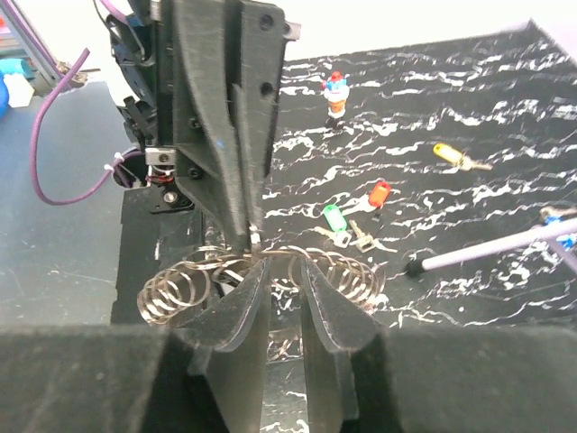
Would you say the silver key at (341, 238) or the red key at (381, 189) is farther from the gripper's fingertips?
the red key
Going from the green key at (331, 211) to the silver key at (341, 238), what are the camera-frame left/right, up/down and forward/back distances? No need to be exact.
right: 0.01m, down: 0.04m and back: 0.02m
